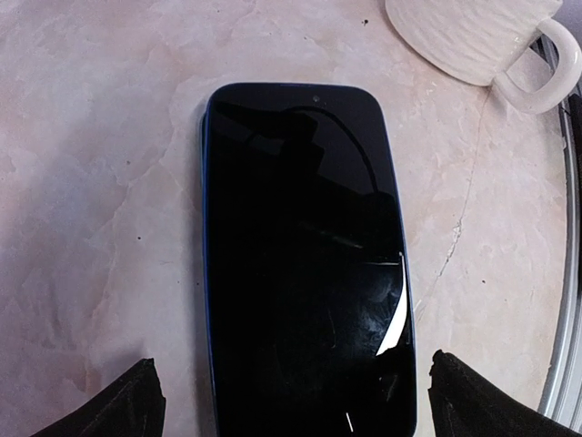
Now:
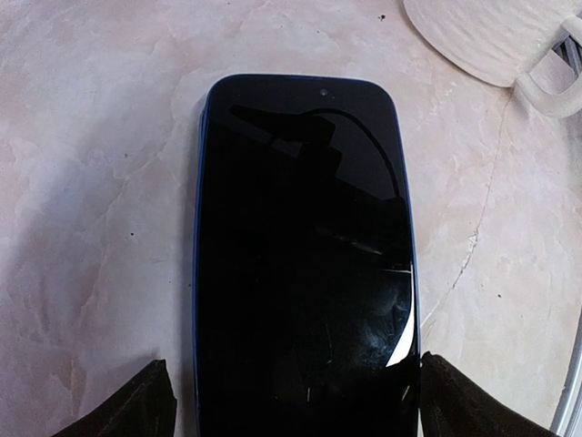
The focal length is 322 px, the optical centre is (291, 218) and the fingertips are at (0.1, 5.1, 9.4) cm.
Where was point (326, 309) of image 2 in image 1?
[327, 300]
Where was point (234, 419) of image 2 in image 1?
[246, 406]
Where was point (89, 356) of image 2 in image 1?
[103, 359]
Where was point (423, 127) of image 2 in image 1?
[406, 127]
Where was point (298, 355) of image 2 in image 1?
[304, 343]
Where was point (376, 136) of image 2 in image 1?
[365, 140]
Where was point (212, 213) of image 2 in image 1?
[217, 215]
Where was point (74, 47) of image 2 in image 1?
[67, 56]
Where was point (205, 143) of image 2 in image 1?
[208, 151]
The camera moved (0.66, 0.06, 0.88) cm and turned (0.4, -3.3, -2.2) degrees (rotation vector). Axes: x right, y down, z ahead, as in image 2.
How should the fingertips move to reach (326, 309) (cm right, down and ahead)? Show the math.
Same point in image 1: (327, 300)
Lens distortion: small
Corrected for the turn = (327, 300) rotated by (-0.4, 3.3, 2.2) degrees = (343, 305)
Parallax in x = 343 - 326 = 17 px
Pixels from centre = 343 - 291 = 52 px
Depth = (focal length × move right - pixels from centre × move ahead) / parallax = (322 × 0.66 - 52 × 0.88) / 17 = (212.52 - 45.76) / 17 = 166.76 / 17 = 9.8 cm
Right of the camera = (x - centre x) × depth / focal length = (326 - 291) × 9.8 / 322 = 1.1 cm
Down from the camera = (y - centre y) × depth / focal length = (309 - 218) × 9.8 / 322 = 2.8 cm
From the fingertips = (right, down, depth) - fingertips = (1.1, 2.8, 9.8) - (0.1, 5.1, 9.4) = (1.0, -2.3, 0.4) cm
Between the fingers? maybe
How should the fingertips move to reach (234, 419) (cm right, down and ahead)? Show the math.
Same point in image 1: (246, 406)
Lens distortion: too large to triangulate
Depth ≈ 8.9 cm
Right of the camera ≈ -1.9 cm
Down from the camera ≈ 6.5 cm
From the fingertips = (right, down, depth) - fingertips = (-1.9, 6.5, 8.9) - (0.1, 5.1, 9.4) = (-2.0, 1.4, -0.5) cm
Between the fingers? maybe
